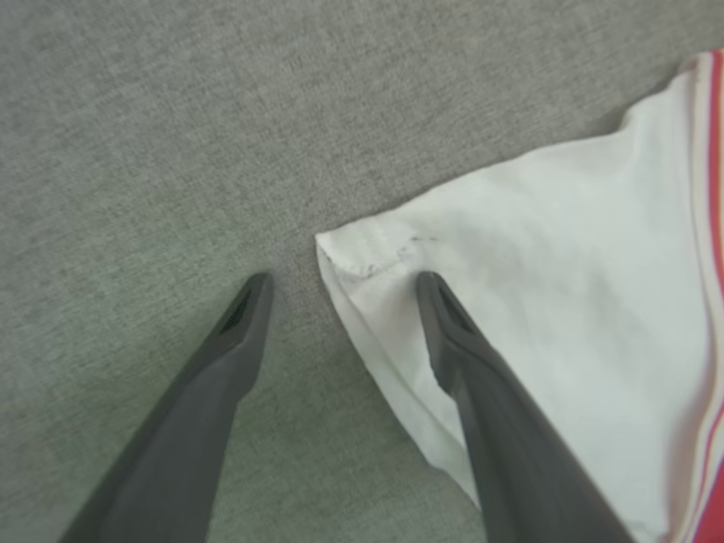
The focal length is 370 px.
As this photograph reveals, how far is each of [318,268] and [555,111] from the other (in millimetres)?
80

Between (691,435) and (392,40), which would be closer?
(392,40)

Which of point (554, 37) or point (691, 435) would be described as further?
point (691, 435)

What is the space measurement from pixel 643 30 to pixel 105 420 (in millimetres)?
189

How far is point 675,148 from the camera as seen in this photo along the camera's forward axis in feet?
0.36

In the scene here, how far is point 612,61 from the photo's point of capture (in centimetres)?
10.7

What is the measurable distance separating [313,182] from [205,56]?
0.04 metres

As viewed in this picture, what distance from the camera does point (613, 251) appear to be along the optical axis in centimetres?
10.8

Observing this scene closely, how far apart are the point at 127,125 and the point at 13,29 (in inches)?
1.46

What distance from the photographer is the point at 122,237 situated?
89 mm

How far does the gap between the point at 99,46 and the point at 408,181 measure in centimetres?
8.6

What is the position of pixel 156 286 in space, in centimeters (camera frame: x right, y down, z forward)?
(-5.4, 0.4, 9.2)

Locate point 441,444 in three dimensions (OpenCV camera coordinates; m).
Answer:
(0.023, 0.051, 0.111)

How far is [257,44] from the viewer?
0.09 metres

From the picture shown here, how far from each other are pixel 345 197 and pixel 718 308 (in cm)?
12.1

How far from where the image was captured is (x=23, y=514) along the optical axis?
95 mm

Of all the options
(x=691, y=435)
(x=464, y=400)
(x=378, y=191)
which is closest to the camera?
(x=464, y=400)

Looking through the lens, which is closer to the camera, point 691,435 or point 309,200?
point 309,200

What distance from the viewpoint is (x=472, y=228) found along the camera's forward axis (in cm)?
10.1

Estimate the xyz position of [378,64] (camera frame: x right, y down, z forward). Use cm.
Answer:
(0.4, -5.4, 9.5)

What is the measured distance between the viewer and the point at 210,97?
0.09 m

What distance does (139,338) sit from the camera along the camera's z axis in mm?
94

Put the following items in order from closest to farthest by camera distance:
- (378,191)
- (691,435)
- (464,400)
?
1. (464,400)
2. (378,191)
3. (691,435)
